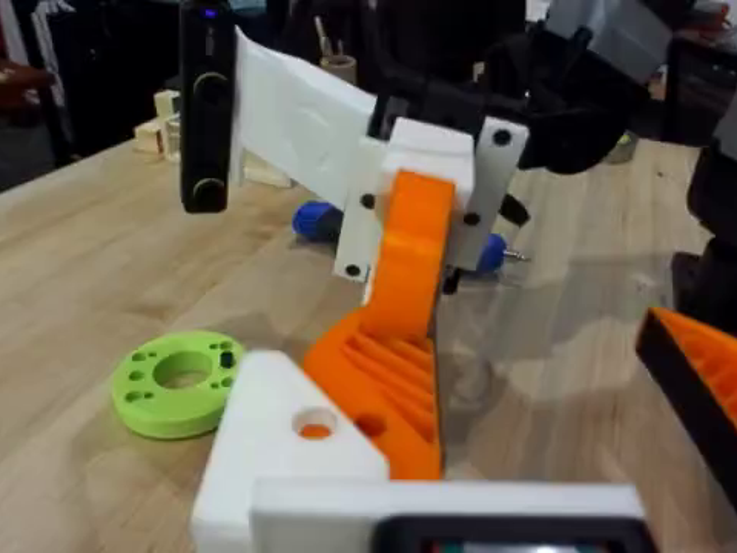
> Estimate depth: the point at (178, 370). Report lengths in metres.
0.394 metres
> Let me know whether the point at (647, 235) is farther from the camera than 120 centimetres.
Nope
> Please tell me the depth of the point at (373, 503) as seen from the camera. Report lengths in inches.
4.4 inches
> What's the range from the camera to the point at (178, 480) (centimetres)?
32.8 centimetres
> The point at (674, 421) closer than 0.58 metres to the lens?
Yep
